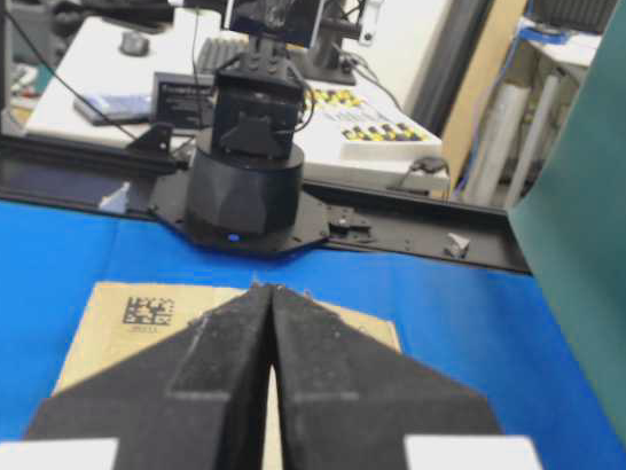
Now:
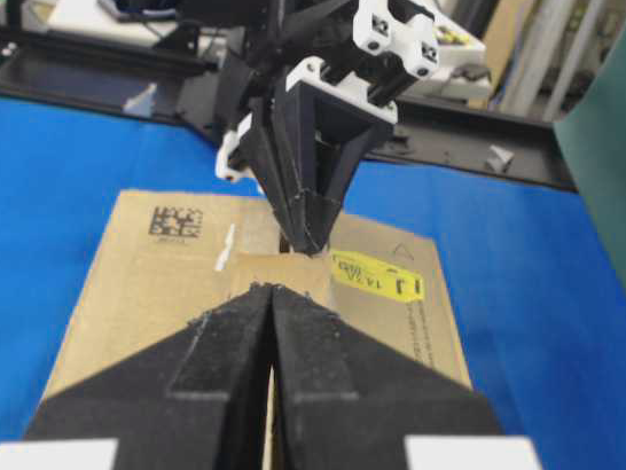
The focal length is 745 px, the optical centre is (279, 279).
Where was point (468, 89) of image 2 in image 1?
[427, 181]
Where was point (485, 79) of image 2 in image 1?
[443, 171]
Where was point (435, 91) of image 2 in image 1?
[396, 183]
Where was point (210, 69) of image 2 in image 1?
[181, 167]
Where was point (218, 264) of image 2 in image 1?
hidden
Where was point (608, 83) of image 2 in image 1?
[556, 168]
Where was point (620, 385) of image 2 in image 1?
[580, 458]
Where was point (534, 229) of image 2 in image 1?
[493, 311]
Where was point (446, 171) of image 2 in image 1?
[407, 258]
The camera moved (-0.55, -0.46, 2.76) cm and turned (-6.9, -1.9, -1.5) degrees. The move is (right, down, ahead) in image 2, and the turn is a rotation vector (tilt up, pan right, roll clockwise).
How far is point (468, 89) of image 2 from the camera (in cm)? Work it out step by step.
Same point in image 1: (427, 181)
Lens distortion: small
With the camera's turn undone = (427, 181) rotated by (6.9, 1.9, 1.5) degrees = (460, 91)
Disparity in x = 460 - 468 = -8 px, too small to triangulate
Depth by eye ≈ 115.7 cm
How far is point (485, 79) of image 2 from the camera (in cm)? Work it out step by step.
Same point in image 1: (443, 171)
Lens distortion: small
With the camera's turn undone = (443, 171) rotated by (6.9, 1.9, 1.5) degrees = (478, 81)
Disparity in x = 478 - 485 = -7 px, too small to triangulate
Depth by eye ≈ 116.8 cm
